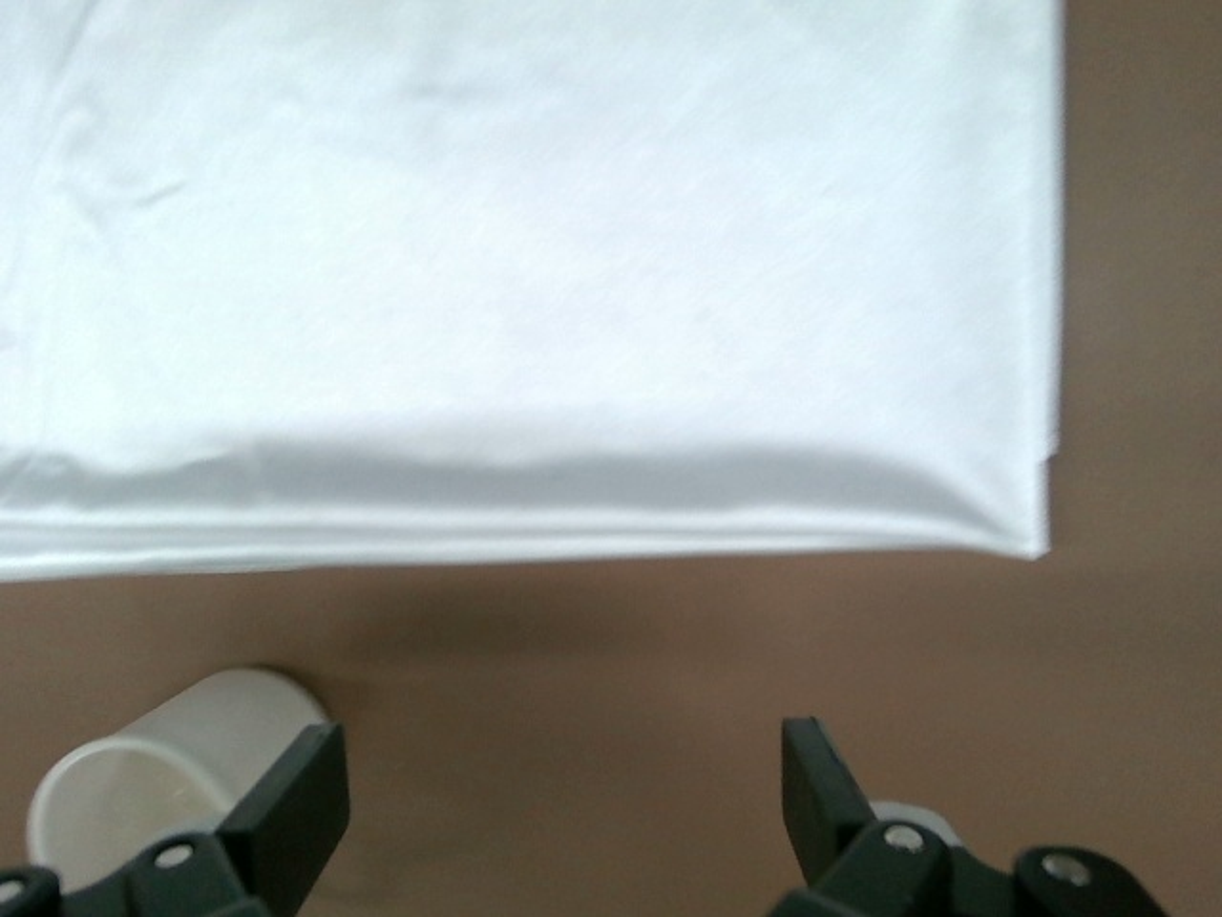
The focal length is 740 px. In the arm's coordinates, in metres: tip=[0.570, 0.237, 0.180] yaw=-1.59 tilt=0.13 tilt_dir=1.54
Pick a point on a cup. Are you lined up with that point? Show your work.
Cup: at (163, 778)
Where the gripper would land: (639, 550)
Error right in the image ≈ -0.201 m
Error up in the image ≈ -0.093 m
Image right, in the arm's axes = (cos(yaw), sin(yaw)) = (cos(-1.59), sin(-1.59)) = (-0.019, -1.000)
Image up, in the arm's axes = (-sin(yaw), cos(yaw)) = (1.000, -0.019)
Move = error right × image right + error up × image up = -0.201 × (-0.019, -1.000) + (-0.093) × (1.000, -0.019) = (-0.089, 0.203) m
Goal = tip + move = (0.570, 0.237) + (-0.089, 0.203) = (0.481, 0.440) m
Length of the move = √((-0.089)² + 0.203²) = 0.222 m
Lined up (within 0.02 m)? 0.222 ≥ 0.02, so no
